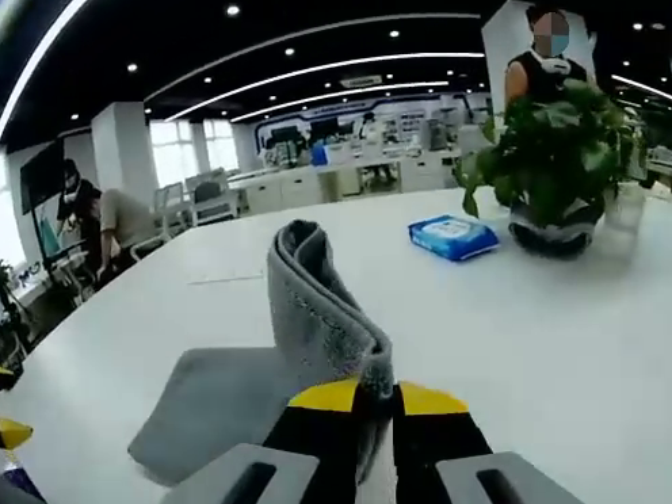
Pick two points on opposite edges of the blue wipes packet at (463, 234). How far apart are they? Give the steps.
Actual size ≈ 15.4 cm
Endpoints: (417, 246), (492, 228)
Size in the image = sqrt((492 - 417)^2 + (246 - 228)^2) = 77 px
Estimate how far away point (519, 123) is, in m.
0.418
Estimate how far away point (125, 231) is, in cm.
138.2
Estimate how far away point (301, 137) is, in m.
4.694
